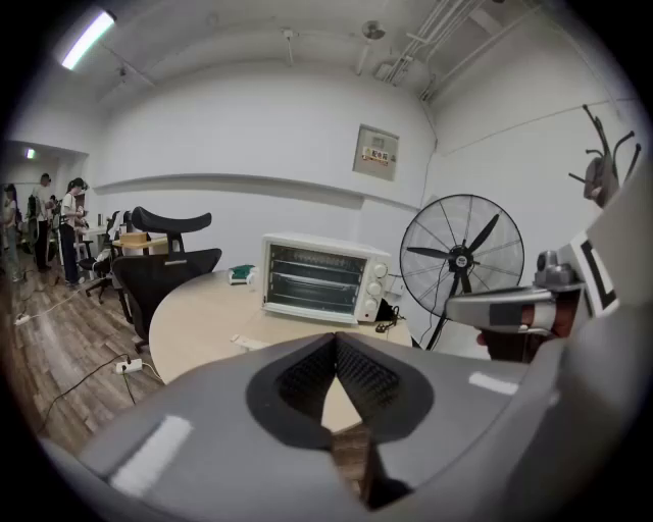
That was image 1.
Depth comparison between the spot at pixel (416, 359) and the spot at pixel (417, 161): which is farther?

spot at pixel (417, 161)

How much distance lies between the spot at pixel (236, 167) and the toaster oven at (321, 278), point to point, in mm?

1464

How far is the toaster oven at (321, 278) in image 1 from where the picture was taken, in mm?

534

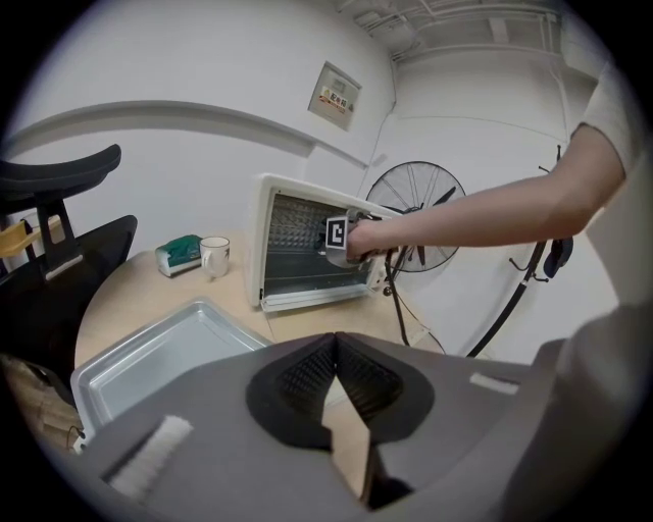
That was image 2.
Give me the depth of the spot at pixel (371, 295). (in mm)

487

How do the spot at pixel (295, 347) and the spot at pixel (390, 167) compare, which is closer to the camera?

spot at pixel (295, 347)

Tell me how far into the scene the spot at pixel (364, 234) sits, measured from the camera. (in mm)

235

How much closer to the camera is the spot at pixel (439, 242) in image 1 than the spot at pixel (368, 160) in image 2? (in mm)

610

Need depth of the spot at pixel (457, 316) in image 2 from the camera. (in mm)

1009

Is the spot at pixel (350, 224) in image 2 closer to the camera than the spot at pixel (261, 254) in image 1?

yes

